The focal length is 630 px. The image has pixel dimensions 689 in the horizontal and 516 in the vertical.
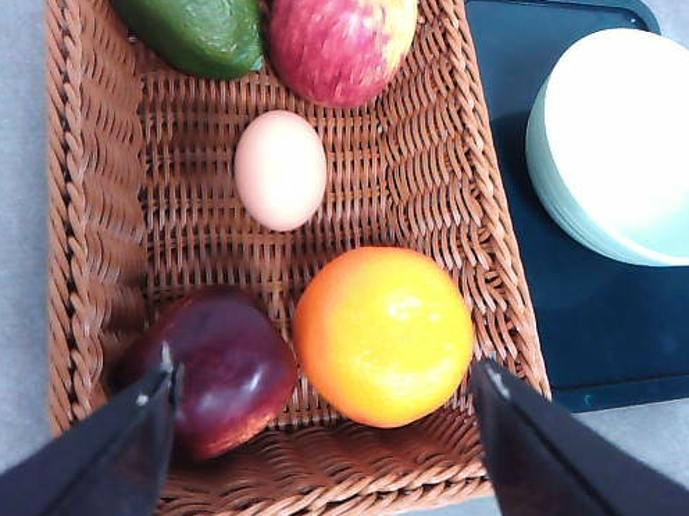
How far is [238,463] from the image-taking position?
10.32 inches

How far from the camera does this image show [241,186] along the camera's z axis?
11.43 inches

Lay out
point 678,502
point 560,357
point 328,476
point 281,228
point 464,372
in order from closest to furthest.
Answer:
point 678,502, point 328,476, point 464,372, point 281,228, point 560,357

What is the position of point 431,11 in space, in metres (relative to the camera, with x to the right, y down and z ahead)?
(0.046, -0.131, 0.332)

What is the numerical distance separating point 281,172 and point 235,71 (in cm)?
6.2

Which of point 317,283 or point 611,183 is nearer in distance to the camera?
point 317,283

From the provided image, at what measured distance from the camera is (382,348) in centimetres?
25.4

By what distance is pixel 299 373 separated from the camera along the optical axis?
0.302 m

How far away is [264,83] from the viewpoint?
1.107 feet

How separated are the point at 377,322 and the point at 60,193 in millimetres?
132

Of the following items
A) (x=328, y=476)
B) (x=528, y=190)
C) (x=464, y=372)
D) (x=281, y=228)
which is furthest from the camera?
(x=528, y=190)

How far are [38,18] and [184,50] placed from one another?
90mm

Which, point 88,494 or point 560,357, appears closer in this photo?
point 88,494

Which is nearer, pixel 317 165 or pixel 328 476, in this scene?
pixel 328 476

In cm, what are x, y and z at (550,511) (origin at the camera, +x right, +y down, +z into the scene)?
(3.0, 3.7, 9.4)

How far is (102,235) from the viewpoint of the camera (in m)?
0.252

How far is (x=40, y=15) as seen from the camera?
12.60 inches

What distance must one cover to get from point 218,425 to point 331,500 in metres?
0.050

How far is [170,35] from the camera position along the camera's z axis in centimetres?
28.7

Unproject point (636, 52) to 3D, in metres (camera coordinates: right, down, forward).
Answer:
(0.171, -0.121, 0.370)

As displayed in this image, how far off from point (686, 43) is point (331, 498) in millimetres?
416

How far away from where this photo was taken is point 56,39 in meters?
0.252

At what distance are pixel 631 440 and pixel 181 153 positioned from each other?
11.39 inches
